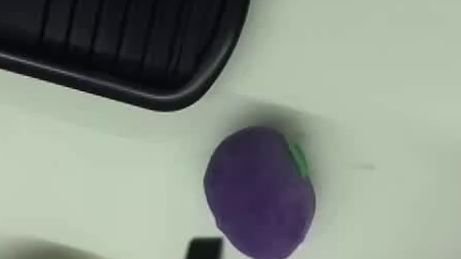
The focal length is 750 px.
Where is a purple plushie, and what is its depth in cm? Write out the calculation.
Position in the image: (256, 176)
Edges: (212, 211), (308, 179)
Size in pixels = √((308 - 212)² + (211 - 179)²) = 101 px
Real size ≈ 6.3 cm
Depth = focal length × real size / size in pixels = 750 × 6.3 / 101 = 46.8 cm
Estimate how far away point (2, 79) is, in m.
0.51
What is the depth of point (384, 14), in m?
0.48
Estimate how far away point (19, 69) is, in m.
0.49
